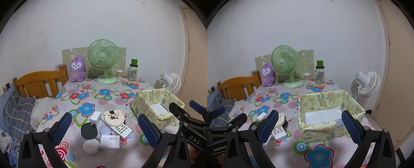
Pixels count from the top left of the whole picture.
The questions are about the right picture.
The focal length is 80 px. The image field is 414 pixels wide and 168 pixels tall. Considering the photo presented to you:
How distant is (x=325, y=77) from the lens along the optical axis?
78.7cm

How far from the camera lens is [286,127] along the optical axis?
27.2 cm

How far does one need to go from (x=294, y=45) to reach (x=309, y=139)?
0.703m

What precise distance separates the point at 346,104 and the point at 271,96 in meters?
0.453

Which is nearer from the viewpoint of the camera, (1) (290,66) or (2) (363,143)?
(2) (363,143)

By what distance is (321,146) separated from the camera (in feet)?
0.642

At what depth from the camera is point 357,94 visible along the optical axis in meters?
0.723

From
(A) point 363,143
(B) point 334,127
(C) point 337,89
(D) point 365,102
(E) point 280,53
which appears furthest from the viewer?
(D) point 365,102

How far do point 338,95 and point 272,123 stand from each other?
295 millimetres

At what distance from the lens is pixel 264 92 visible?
1.786 feet

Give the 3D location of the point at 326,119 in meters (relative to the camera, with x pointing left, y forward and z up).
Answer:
(-0.068, 0.296, -0.123)

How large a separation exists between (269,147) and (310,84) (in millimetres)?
535

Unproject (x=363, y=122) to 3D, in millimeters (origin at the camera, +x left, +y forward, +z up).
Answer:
(-224, 254, -142)

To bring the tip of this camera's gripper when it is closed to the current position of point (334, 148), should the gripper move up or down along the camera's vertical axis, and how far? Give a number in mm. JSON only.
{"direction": "down", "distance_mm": 147}

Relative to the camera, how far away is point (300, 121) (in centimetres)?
18.1

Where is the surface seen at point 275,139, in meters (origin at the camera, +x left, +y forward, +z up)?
(0.119, 0.216, -0.178)

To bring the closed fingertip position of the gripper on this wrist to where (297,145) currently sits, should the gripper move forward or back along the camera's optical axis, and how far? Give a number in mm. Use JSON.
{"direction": "forward", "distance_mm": 74}

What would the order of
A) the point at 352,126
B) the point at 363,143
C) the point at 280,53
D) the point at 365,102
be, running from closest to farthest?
1. the point at 363,143
2. the point at 352,126
3. the point at 280,53
4. the point at 365,102

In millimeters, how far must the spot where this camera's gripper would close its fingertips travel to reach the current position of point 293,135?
179

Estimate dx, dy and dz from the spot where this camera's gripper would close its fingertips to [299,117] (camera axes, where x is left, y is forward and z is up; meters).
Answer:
(0.029, 0.066, -0.039)

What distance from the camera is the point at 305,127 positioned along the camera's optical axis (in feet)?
0.542

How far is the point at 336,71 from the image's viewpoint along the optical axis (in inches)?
30.23

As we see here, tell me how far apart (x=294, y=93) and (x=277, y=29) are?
23.86 inches

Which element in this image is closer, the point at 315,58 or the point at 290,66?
the point at 290,66

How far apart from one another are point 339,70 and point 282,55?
0.567 meters

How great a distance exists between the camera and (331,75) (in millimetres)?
781
